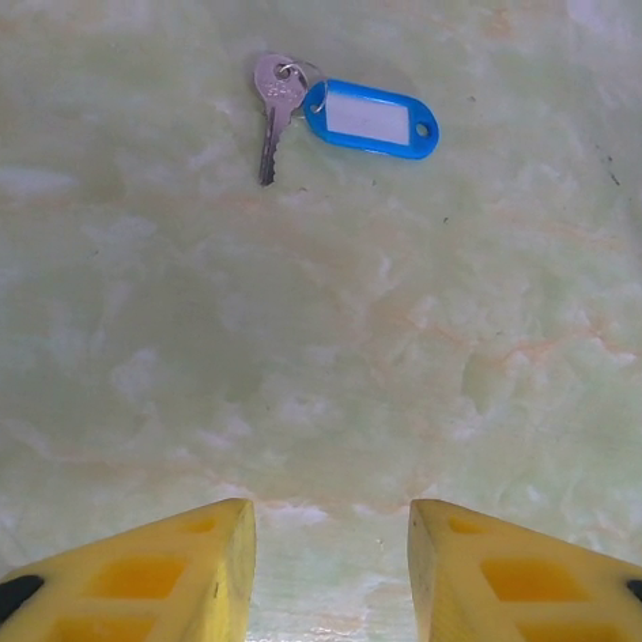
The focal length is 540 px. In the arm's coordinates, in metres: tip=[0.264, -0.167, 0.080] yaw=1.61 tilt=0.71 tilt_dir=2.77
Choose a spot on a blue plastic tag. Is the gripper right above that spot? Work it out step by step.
Blue plastic tag: at (354, 116)
Going straight down, the gripper lands at: (258, 454)
Offset right in the image ≈ 0.027 m
Offset up in the image ≈ 0.108 m
Image right, in the arm's axes = (cos(yaw), sin(yaw)) = (cos(1.61), sin(1.61)) = (-0.039, 0.999)
Image up, in the arm's axes = (-sin(yaw), cos(yaw)) = (-0.999, -0.039)
Move = offset right × image right + offset up × image up = 0.027 × (-0.039, 0.999) + 0.108 × (-0.999, -0.039) = (-0.109, 0.023) m
Goal = tip + move = (0.264, -0.167) + (-0.109, 0.023) = (0.155, -0.144) m
Length of the move = √((-0.109)² + 0.023²) = 0.111 m
Lined up (within 0.02 m)? 0.111 ≥ 0.02, so no
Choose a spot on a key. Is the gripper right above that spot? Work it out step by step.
Key: at (280, 85)
Going straight down, the gripper lands at: (258, 454)
Offset right in the image ≈ 0.004 m
Offset up in the image ≈ 0.115 m
Image right, in the arm's axes = (cos(yaw), sin(yaw)) = (cos(1.61), sin(1.61)) = (-0.039, 0.999)
Image up, in the arm's axes = (-sin(yaw), cos(yaw)) = (-0.999, -0.039)
Move = offset right × image right + offset up × image up = 0.004 × (-0.039, 0.999) + 0.115 × (-0.999, -0.039) = (-0.115, 0.000) m
Goal = tip + move = (0.264, -0.167) + (-0.115, 0.000) = (0.149, -0.167) m
Length of the move = √((-0.115)² + 0.000²) = 0.115 m
Lined up (within 0.02 m)? 0.115 ≥ 0.02, so no
